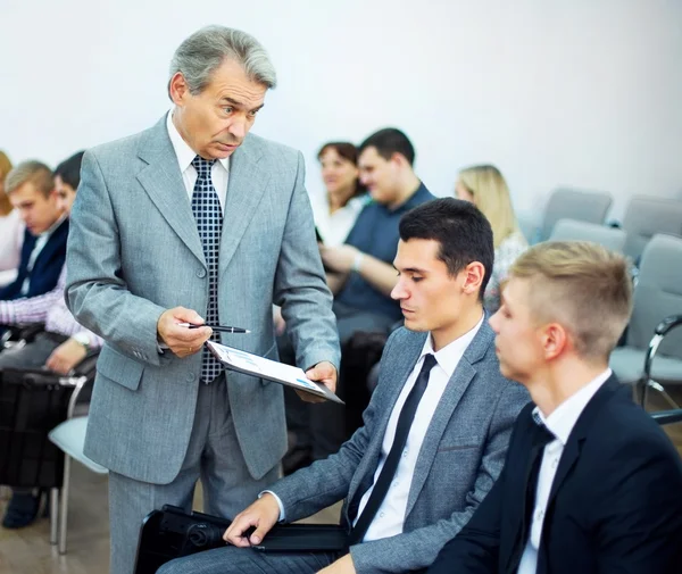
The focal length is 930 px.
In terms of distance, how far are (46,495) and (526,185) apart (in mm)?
3706

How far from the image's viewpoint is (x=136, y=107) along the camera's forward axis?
4.33 meters

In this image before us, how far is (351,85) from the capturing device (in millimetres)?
5078

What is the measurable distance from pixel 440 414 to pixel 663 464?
517 mm

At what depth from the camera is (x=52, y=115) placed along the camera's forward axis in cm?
417

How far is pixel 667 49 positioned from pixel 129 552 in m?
5.71

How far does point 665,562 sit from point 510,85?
4807 mm

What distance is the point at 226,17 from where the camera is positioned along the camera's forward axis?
4.53 metres

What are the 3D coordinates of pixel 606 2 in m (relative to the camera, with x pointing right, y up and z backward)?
(1.74, 1.86, -6.11)

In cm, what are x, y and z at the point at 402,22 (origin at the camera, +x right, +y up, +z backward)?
(35, 148, -520)

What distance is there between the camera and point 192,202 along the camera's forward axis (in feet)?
6.57

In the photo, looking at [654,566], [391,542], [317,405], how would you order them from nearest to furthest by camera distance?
1. [654,566]
2. [391,542]
3. [317,405]

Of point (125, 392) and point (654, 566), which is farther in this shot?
point (125, 392)

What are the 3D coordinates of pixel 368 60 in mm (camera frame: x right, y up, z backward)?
(153, 1240, -5109)

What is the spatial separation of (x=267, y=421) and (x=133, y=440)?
0.30 m

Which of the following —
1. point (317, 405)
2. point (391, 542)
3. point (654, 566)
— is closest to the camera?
point (654, 566)

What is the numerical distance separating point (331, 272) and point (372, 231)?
26cm

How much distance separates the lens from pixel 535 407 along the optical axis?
1.59 meters

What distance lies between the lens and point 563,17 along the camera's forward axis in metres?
5.92

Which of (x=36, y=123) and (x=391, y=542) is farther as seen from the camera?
(x=36, y=123)

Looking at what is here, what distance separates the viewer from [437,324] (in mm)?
1878

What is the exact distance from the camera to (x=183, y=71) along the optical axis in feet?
6.21

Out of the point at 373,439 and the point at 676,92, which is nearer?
the point at 373,439
